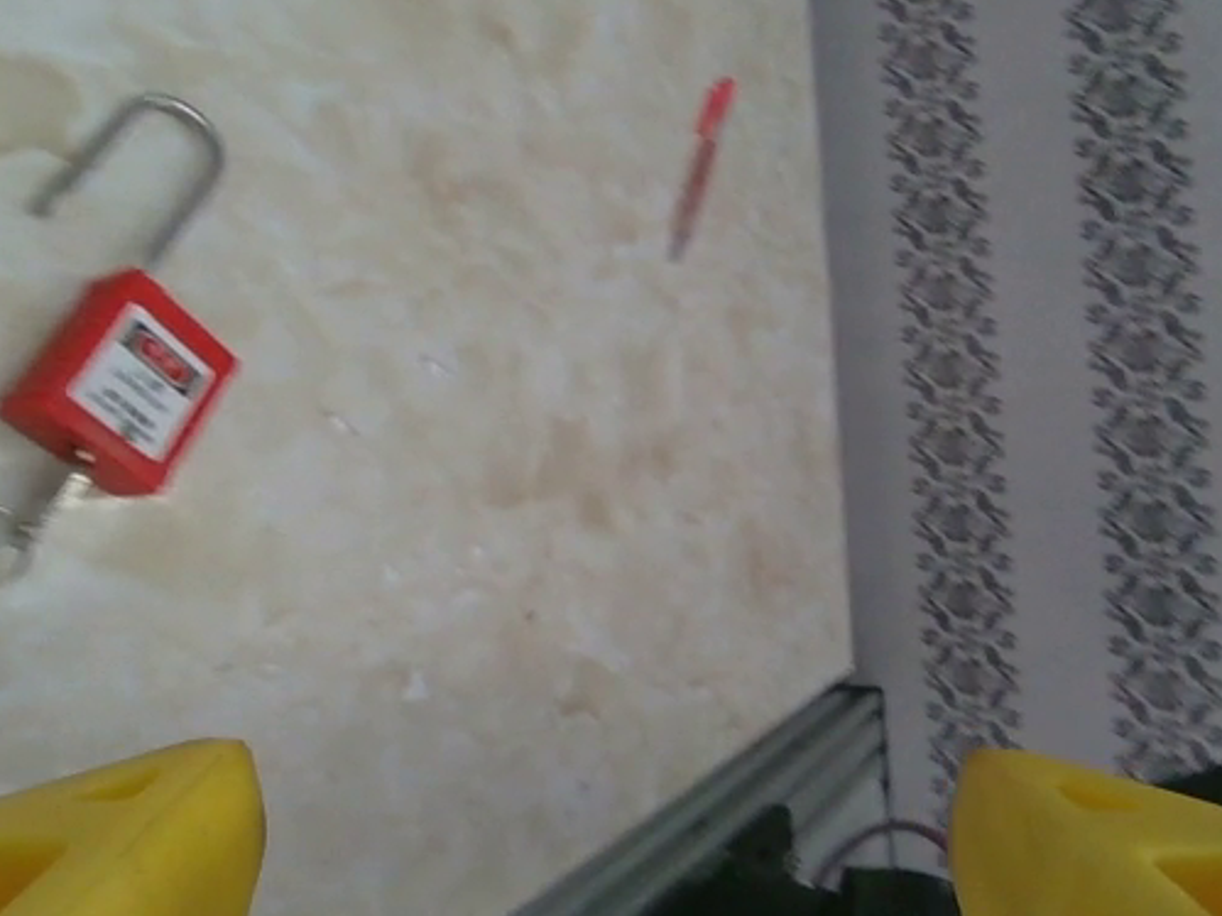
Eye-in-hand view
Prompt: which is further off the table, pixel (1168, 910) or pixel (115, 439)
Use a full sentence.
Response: Of pixel (1168, 910) and pixel (115, 439), pixel (1168, 910) is higher.

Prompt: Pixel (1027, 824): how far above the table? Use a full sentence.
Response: Measured up from the table, pixel (1027, 824) is at 231 millimetres.

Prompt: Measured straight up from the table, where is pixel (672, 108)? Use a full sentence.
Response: Measured up from the table, pixel (672, 108) is at 0 millimetres.

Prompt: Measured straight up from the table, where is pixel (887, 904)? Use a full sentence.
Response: Relative to the table, the height of pixel (887, 904) is 105 millimetres.

